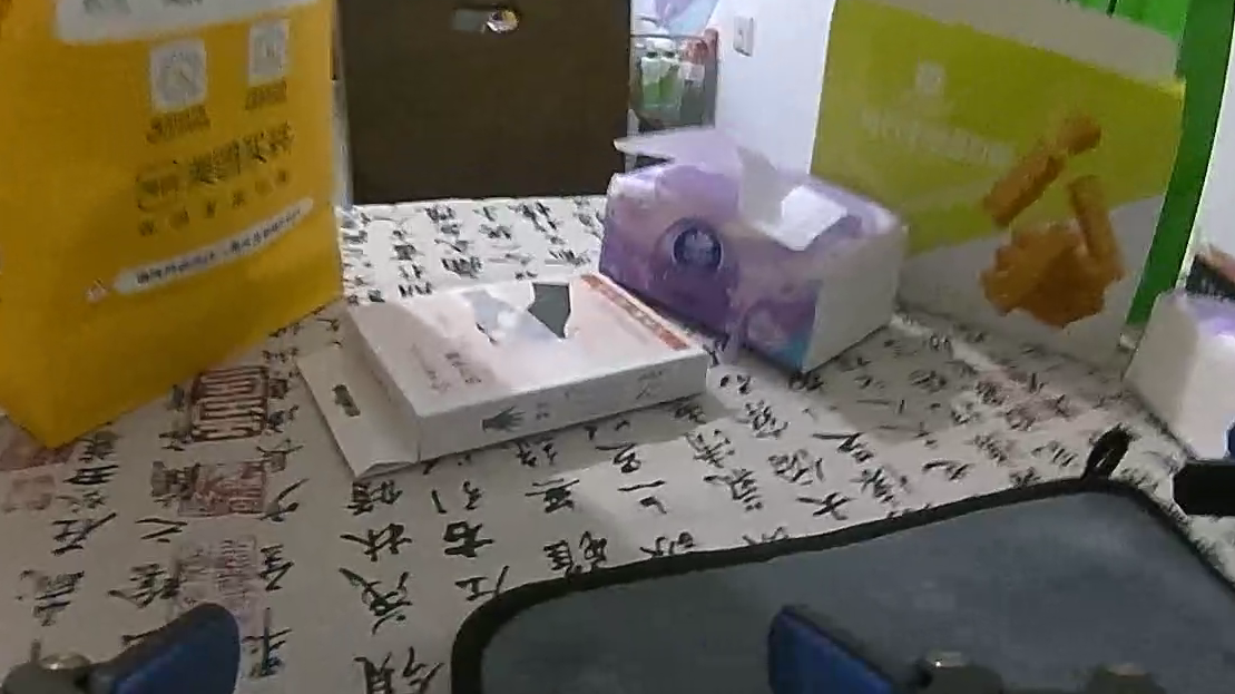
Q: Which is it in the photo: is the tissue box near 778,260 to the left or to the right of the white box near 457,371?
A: Right.
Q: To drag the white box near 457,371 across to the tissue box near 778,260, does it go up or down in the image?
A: Up.
